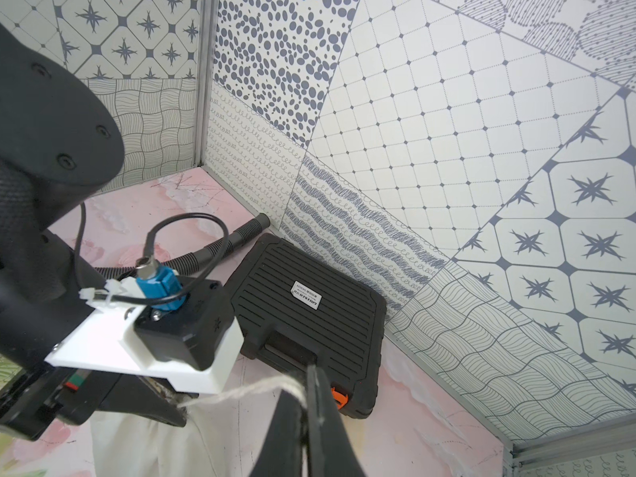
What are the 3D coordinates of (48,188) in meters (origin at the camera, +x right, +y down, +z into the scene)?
(-0.102, -0.018, 0.094)

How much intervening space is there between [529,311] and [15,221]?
0.71 meters

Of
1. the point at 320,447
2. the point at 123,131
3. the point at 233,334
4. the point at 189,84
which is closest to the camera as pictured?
the point at 320,447

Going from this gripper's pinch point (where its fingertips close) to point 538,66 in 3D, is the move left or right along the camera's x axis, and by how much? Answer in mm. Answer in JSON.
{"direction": "right", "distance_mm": 328}

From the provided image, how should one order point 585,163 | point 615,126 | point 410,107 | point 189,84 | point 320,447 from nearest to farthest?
point 320,447 → point 615,126 → point 585,163 → point 410,107 → point 189,84

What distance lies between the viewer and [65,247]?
0.483ft

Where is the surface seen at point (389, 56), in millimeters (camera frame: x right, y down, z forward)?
(133, -320, 505)

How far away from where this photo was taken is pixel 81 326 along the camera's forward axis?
0.451ft

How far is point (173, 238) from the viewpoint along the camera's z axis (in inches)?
26.39

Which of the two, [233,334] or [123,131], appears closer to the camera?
[233,334]

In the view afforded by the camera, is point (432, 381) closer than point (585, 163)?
No

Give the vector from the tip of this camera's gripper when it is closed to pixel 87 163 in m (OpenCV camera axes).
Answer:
(-0.092, -0.078, 0.010)

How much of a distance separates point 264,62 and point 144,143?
0.42m

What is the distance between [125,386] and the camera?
151mm

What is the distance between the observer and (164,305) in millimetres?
113

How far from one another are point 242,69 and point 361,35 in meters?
0.34

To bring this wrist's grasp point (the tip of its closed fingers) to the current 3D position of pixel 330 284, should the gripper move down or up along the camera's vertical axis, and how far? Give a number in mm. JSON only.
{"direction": "down", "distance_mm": 55}

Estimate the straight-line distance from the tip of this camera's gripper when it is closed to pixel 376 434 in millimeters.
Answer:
573

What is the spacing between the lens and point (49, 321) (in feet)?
0.43

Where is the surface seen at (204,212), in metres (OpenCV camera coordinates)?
(-0.337, -0.074, 0.772)

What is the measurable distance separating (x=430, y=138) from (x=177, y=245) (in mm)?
622

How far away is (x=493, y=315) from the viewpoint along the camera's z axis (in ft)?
1.92

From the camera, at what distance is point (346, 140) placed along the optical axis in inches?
24.21

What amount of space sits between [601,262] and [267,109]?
734mm

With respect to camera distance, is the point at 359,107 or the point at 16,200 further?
the point at 359,107

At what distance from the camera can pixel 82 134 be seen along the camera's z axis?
0.11 m

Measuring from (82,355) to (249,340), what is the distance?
0.40 metres
